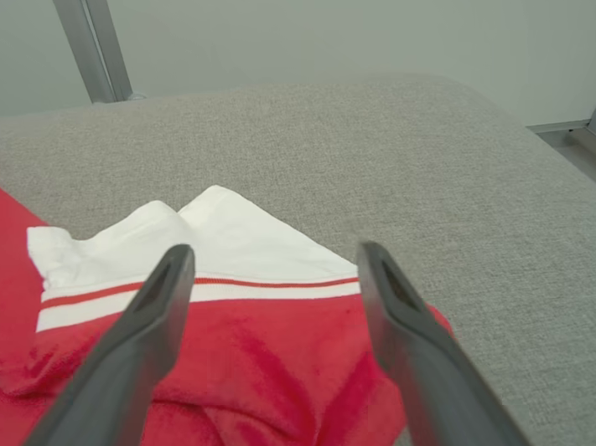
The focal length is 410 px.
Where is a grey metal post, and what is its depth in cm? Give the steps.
Position in the image: (80, 14)
Endpoints: (59, 17), (106, 2)
Size in the image = √((106 - 59)² + (17 - 2)²) = 49 px
True size ≈ 6.9 cm
Distance from the camera = focal length × true size / size in the image = 410 × 6.9 / 49 = 57.7 cm
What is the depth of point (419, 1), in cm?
63.8
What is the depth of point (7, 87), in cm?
61.4
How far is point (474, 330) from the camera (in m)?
0.193
